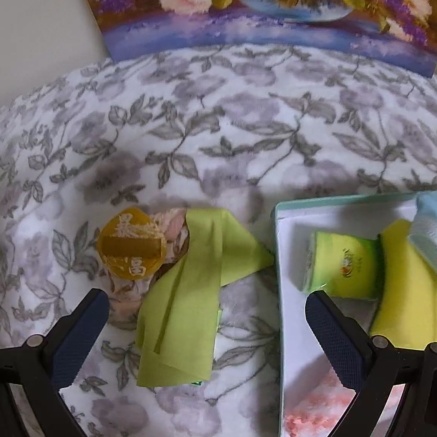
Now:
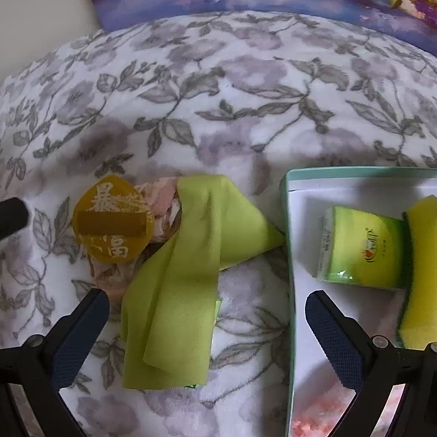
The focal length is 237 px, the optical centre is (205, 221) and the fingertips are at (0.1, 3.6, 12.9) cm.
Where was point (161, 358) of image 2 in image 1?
[173, 357]
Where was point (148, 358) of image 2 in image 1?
[162, 358]
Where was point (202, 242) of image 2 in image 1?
[206, 262]
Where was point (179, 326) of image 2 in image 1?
[188, 331]
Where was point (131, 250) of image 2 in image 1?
[148, 269]
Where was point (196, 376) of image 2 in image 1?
[202, 372]
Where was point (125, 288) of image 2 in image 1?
[141, 301]
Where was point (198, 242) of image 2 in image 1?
[203, 262]
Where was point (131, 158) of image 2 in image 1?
[143, 189]
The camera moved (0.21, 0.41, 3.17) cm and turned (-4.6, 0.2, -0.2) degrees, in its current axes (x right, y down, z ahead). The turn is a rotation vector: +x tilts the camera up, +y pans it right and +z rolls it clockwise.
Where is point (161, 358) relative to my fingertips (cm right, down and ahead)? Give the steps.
Same point in image 1: (173, 357)
Lens distortion: too large to triangulate
Depth by eye ≈ 11.3 cm
Right of the camera ≈ -2.4 cm
Down from the camera ≈ 7.6 cm
From the fingertips = (right, down, depth) - fingertips = (-2.4, 7.6, 11.3) - (0.1, 3.6, 12.9) = (-2.5, 4.0, -1.6) cm
Between the fingers? no
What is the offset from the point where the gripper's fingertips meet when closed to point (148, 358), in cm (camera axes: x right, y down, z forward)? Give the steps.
Same point in image 1: (162, 358)
Lens distortion: noticeable, but triangulation still works here
With the camera's turn undone = (162, 358) rotated by (4.6, -0.2, 0.2) degrees = (163, 334)
Parallax in y = 334 - 358 = -24 px
Pixels from centre = 334 - 221 = 113 px
Depth = (focal length × move down - pixels from centre × move ahead) / parallax = (237 × 0.41 - 113 × 3.17) / (-24) = (97.17 - 358.21) / (-24) = -261.04 / (-24) = 10.9 cm
Right of the camera ≈ -3.0 cm
Down from the camera ≈ 7.4 cm
From the fingertips = (right, down, depth) - fingertips = (-3.0, 7.4, 10.9) - (0.1, 3.6, 12.9) = (-3.1, 3.8, -2.0) cm
Between the fingers? no
